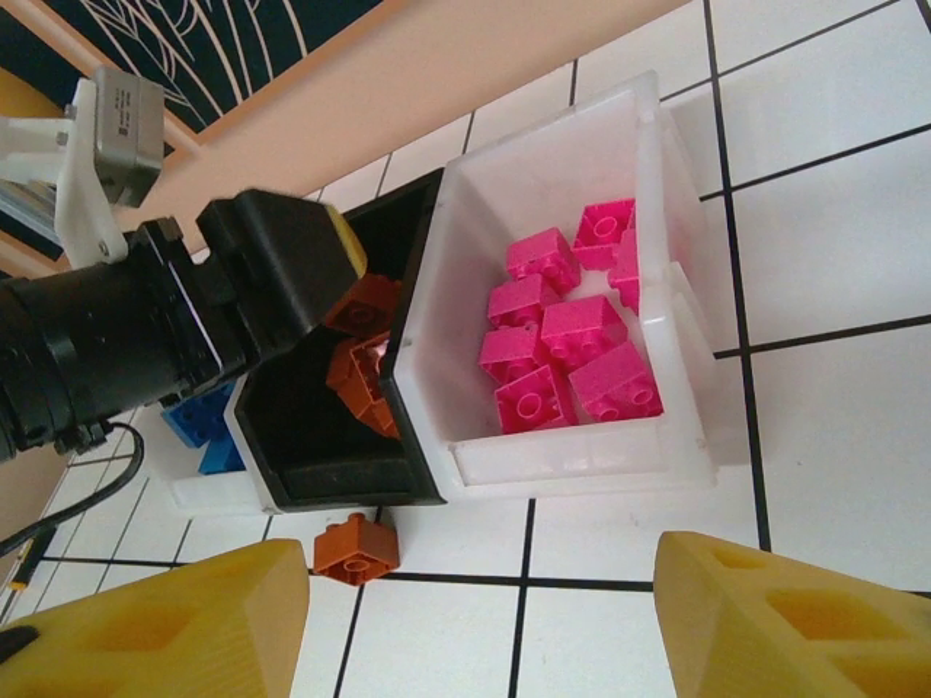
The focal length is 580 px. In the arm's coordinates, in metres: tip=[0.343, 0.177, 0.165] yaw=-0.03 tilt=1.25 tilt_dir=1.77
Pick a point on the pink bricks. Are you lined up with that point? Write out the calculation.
Pink bricks: pixel (568, 343)
Spot straight below the gripper: below the picture
Gap right in the picture ≈ -0.024 m
Gap up in the picture ≈ 0.149 m
Picture right, in the arm's axes = (cos(yaw), sin(yaw)) = (cos(-0.03), sin(-0.03)) = (1.000, -0.030)
Picture up, in the arm's axes = (-sin(yaw), cos(yaw)) = (0.030, 1.000)
Move = gap right * picture right + gap up * picture up = -0.024 * (1.000, -0.030) + 0.149 * (0.030, 1.000) = (-0.020, 0.150) m
New position = tip + move = (0.343, 0.177) + (-0.020, 0.150) = (0.323, 0.327) m
Length of the move = sqrt((-0.020)^2 + 0.150^2) = 0.151 m
Lined up (within 0.02 m)? 0.151 >= 0.02, so no
